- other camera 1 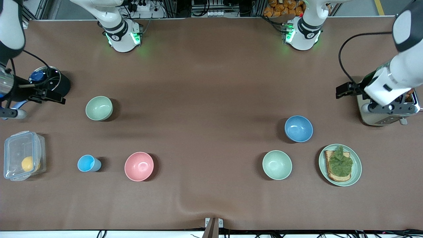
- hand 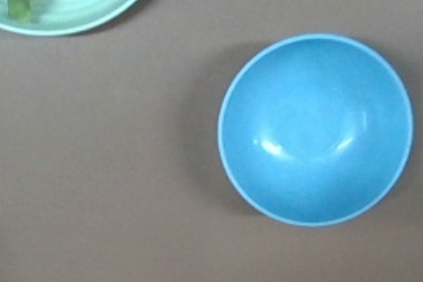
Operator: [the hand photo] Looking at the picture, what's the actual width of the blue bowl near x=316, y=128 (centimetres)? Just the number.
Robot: 14
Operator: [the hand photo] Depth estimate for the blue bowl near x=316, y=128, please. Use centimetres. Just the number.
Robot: 48
